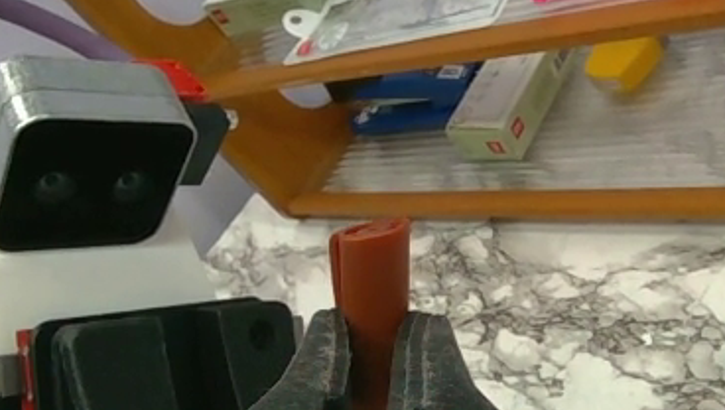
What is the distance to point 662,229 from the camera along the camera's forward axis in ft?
1.656

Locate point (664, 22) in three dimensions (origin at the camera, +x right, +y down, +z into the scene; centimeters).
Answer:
(13.6, -8.2, 37.5)

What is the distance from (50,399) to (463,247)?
438 mm

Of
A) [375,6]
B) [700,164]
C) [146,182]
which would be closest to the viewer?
[146,182]

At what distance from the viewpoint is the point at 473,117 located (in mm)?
610

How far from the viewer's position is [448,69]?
672 millimetres

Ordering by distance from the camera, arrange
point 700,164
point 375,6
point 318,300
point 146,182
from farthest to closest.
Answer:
1. point 318,300
2. point 375,6
3. point 700,164
4. point 146,182

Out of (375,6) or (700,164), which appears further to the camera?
(375,6)

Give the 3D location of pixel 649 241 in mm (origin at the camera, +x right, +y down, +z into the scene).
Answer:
(174, 22, 505)

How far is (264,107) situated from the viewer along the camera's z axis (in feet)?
2.345

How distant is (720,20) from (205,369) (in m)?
0.272

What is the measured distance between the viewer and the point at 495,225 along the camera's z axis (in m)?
0.596

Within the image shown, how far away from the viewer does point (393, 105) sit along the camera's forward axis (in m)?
0.731

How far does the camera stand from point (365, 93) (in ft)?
2.385

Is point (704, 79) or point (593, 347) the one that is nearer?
point (593, 347)

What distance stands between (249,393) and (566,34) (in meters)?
0.276

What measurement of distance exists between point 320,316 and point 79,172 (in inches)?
3.28

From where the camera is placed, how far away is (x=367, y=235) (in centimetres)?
13.8

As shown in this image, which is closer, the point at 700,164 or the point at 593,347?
the point at 593,347

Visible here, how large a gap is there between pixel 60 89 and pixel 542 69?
0.473 meters

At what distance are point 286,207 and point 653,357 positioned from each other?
0.366 m

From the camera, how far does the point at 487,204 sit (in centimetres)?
58.5

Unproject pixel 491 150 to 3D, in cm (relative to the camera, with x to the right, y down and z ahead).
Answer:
(9.3, -3.9, 60.8)
